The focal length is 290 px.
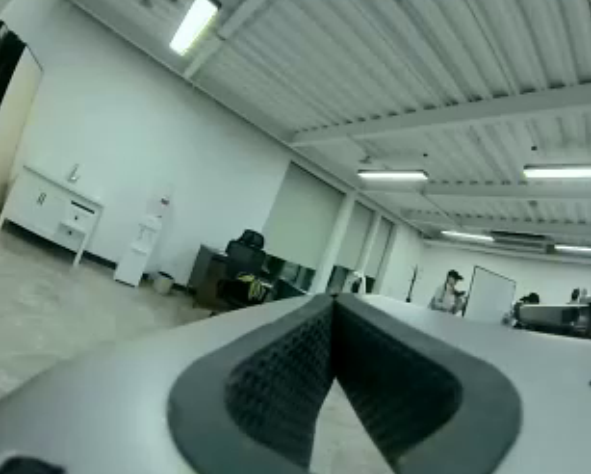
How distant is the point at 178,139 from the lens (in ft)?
12.98

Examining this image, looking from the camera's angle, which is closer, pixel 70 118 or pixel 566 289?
pixel 70 118

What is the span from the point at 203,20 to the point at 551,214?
17.961 ft

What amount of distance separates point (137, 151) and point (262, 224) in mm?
2258

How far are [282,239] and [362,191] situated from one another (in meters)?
1.84

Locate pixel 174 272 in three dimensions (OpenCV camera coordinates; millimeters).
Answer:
(-1760, 563, 4300)

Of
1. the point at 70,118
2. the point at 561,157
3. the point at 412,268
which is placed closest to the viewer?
the point at 561,157

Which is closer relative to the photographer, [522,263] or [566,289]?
[566,289]

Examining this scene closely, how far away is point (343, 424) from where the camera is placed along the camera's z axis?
7.560ft

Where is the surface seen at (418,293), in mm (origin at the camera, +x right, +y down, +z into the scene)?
(2464, 1243, 5799)

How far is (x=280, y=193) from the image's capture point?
5.14m

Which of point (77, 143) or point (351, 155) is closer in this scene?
point (77, 143)

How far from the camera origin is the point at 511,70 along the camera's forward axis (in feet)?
5.51

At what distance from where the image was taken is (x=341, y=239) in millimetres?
5927

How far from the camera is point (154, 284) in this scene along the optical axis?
3.89 meters

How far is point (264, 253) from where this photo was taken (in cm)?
393.0

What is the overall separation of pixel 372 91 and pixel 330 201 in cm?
321.9

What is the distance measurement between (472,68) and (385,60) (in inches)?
30.46

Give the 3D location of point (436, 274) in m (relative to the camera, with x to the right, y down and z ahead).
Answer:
(2.747, 0.845, 5.548)

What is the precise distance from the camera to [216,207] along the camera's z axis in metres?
4.49

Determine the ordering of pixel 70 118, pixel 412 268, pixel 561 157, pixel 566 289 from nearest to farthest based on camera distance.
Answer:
pixel 561 157 → pixel 70 118 → pixel 566 289 → pixel 412 268

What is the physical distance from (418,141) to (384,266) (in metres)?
2.82

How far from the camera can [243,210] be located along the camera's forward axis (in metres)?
4.75
